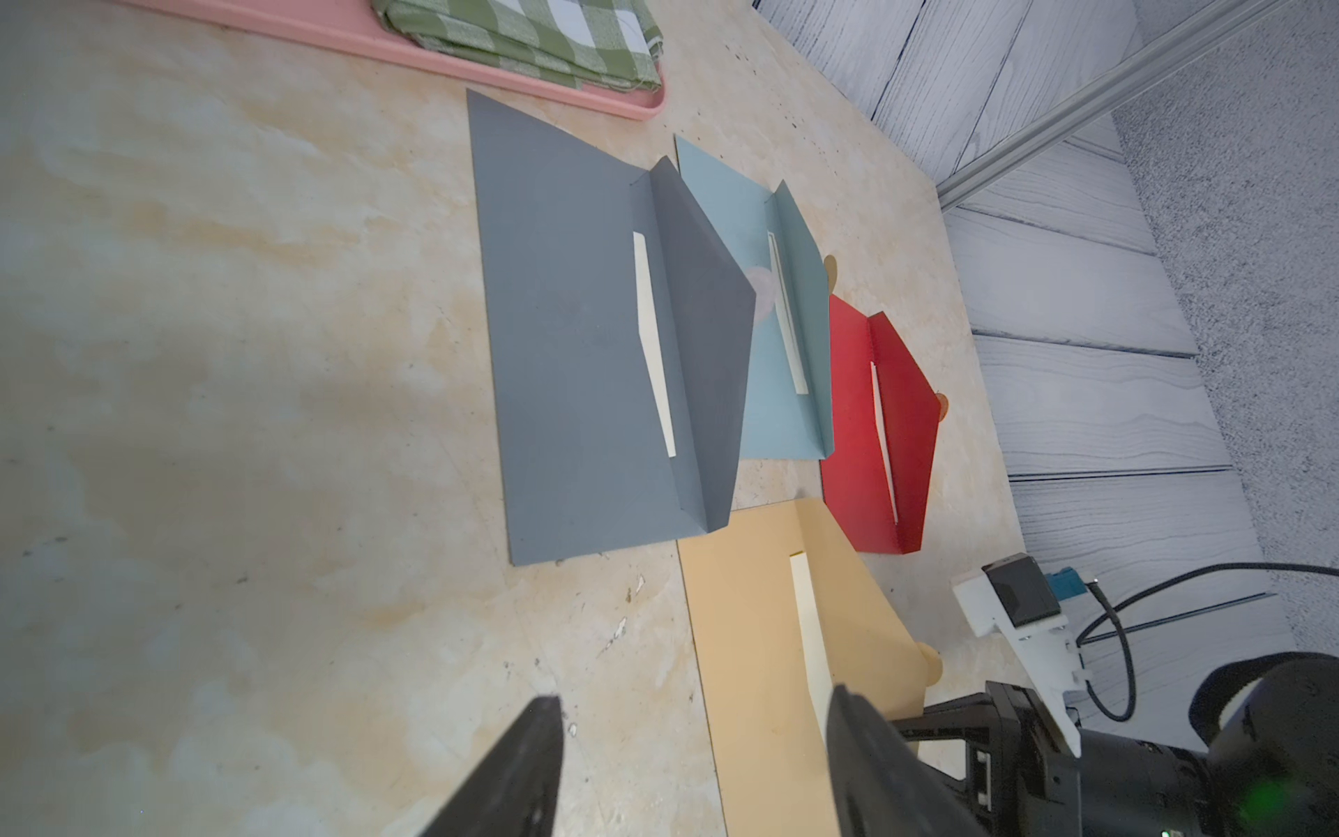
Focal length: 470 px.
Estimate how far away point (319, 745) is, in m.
0.145
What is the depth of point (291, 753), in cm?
14.1
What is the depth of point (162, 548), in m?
0.133
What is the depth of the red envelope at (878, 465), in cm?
42.6
